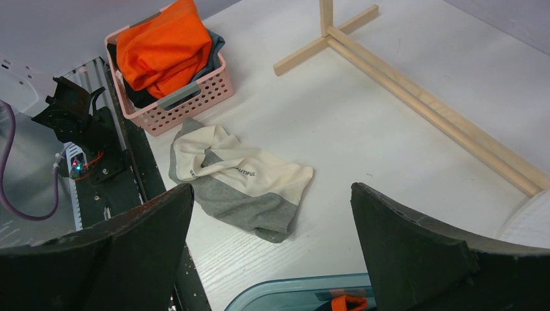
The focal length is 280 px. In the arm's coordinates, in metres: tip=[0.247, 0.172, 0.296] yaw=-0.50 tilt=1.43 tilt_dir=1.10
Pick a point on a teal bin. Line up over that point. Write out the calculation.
Teal bin: pixel (294, 294)
Spot straight below the gripper: (309, 271)
Error right in the image ≈ -0.013 m
Error up in the image ≈ -0.034 m
Image right, in the arm's axes = (cos(yaw), sin(yaw)) = (cos(-0.50), sin(-0.50)) = (0.878, -0.479)
Image up, in the arm's axes = (-sin(yaw), cos(yaw)) = (0.479, 0.878)
Move = error right × image right + error up × image up = -0.013 × (0.878, -0.479) + (-0.034) × (0.479, 0.878) = (-0.028, -0.024) m
Target = tip + move = (0.247, 0.172) + (-0.028, -0.024) = (0.219, 0.148) m
Distance to move = √((-0.028)² + (-0.024)²) = 0.037 m
Lined up before moving (within 0.02 m)? 0.037 ≥ 0.02, so no
